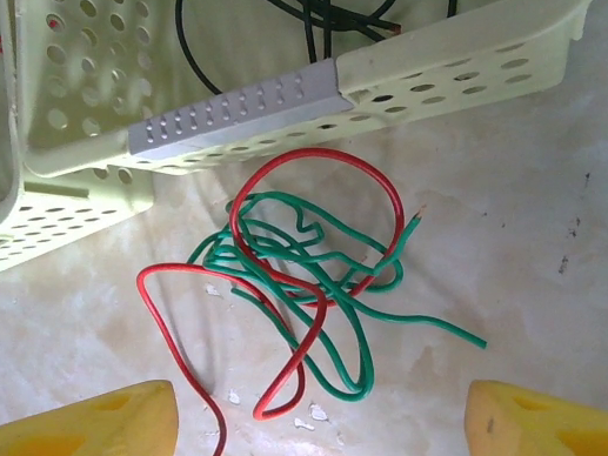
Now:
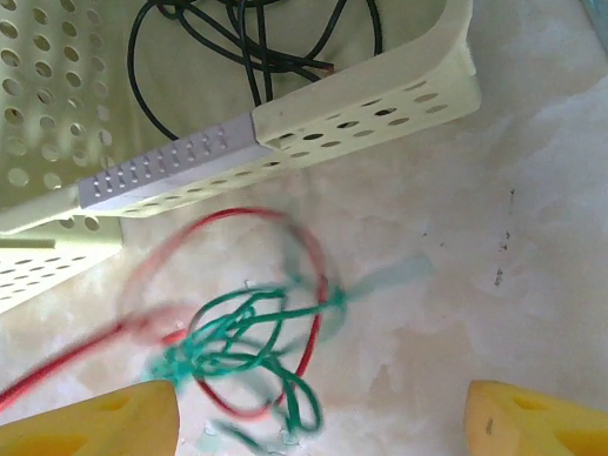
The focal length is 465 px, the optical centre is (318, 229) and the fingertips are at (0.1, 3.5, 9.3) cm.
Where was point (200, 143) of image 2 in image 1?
[273, 91]
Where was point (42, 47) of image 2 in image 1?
out of view
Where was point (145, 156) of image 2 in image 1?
[207, 103]
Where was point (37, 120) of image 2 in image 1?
[78, 61]
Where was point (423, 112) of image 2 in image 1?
[503, 81]
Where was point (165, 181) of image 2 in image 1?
[227, 130]
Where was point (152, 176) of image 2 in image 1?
[214, 124]
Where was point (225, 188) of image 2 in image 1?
[270, 150]
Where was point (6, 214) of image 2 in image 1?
[45, 156]
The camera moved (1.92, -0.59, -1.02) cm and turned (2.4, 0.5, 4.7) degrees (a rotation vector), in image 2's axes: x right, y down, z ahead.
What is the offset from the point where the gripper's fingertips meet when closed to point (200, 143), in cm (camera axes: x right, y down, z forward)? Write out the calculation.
In image 1: (273, 91)
Lens distortion: small
Without the rotation = (273, 91) rotated by (-2.4, -0.5, -4.7) degrees = (259, 116)
Shift in x = 259 − 200 = 59 px
Pixels from centre = 259 − 318 = -59 px
Depth = (focal length × move right − pixels from centre × move ahead) / shift = (465 × 1.92 − (-59) × (-1.02)) / 59 = (892.8 − 60.18) / 59 = 832.62 / 59 = 14.1 cm
Right of the camera = (x − centre x) × depth / focal length = (200 − 318) × 14.1 / 465 = -3.6 cm
Down from the camera = (y − centre y) × depth / focal length = (143 − 229) × 14.1 / 465 = -2.6 cm
From the fingertips = (right, down, depth) − fingertips = (-3.6, -2.6, 14.1) − (0.1, 3.5, 9.3) = (-3.7, -6.1, 4.8) cm
Between the fingers? no
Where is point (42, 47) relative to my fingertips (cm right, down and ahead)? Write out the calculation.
In image 1: out of view, so can't triangulate
Estimated depth ≈ 23.6 cm
Right of the camera ≈ -14.2 cm
Down from the camera ≈ -9.4 cm
From the fingertips = (right, down, depth) − fingertips = (-14.2, -9.4, 23.6) − (0.1, 3.5, 9.3) = (-14.3, -12.9, 14.3) cm
Between the fingers? no
